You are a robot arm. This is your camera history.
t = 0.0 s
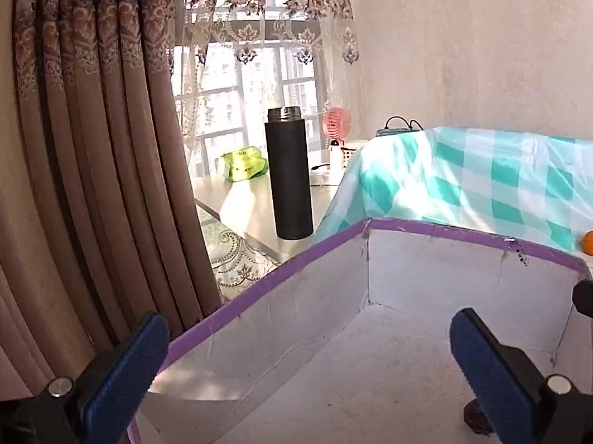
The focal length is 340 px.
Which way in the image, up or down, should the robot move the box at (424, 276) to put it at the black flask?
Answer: Up.
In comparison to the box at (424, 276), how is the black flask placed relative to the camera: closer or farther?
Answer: Farther.
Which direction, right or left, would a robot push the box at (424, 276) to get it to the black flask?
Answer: Left.
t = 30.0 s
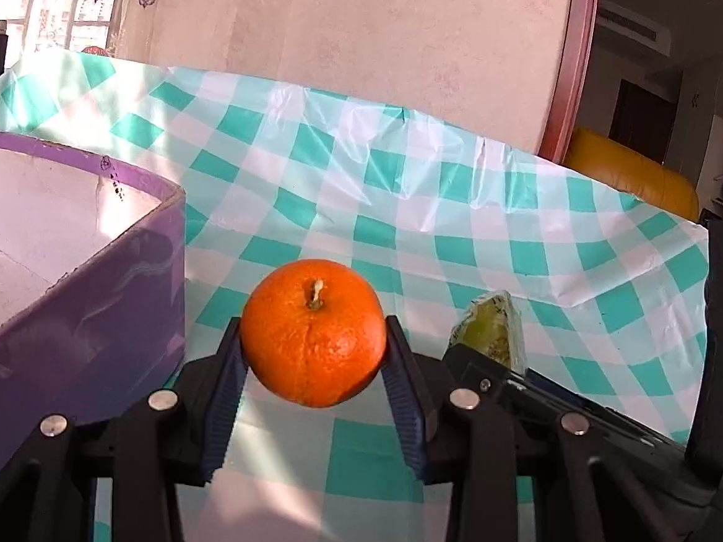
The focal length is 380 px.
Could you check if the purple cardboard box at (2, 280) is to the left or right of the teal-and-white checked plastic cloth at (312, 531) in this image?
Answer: Left.
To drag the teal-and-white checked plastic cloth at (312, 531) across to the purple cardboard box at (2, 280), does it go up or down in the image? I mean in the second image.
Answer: Up.
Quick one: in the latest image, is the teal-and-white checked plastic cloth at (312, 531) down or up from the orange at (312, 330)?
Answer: Down.
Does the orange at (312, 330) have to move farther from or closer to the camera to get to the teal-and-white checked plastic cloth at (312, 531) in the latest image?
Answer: Farther.
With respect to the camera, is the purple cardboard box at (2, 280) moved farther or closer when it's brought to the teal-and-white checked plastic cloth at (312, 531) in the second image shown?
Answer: Closer.
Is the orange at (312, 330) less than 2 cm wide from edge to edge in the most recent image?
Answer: No.
